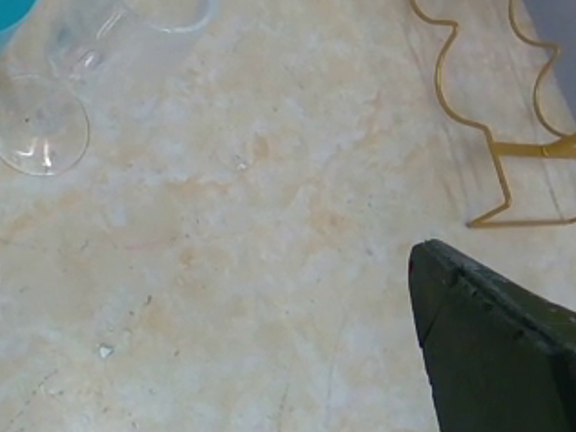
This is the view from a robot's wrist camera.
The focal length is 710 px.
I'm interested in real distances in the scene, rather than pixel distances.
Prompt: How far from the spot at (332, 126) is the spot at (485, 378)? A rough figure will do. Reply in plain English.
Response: Best guess: 0.48 m.

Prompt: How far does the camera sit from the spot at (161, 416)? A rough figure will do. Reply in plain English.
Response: About 0.43 m.

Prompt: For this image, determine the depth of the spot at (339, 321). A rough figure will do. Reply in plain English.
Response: The depth is 0.53 m.

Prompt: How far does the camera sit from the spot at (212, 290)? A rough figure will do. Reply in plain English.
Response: 0.48 m or so.

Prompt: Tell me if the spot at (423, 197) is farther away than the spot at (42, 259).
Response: Yes

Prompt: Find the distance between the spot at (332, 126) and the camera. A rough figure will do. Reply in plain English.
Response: Depth: 0.59 m.

